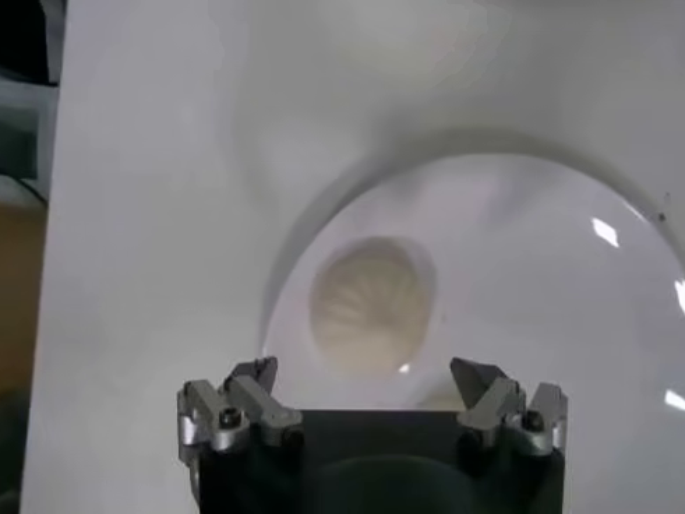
measured depth of the point at (664, 24) - 335 mm.
the plate seen at (564, 281) depth from viewpoint - 333 mm.
camera-to-bun seen at (371, 306) distance - 319 mm.
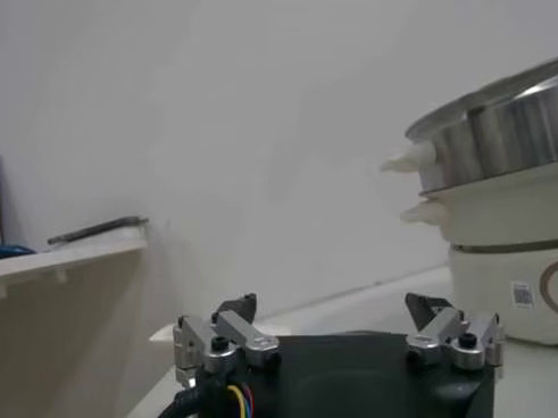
measured depth of the point at (531, 270) - 272 mm.
the point at (44, 183) depth from viewpoint - 790 mm.
camera-to-point at (49, 142) distance - 785 mm.
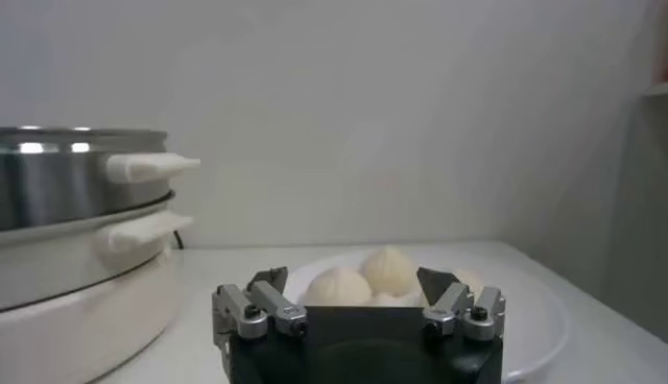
measured depth of the point at (475, 341) - 142 mm.
the steamer seen at (73, 240) depth from viewpoint - 272 mm.
camera-to-point at (161, 306) distance - 367 mm.
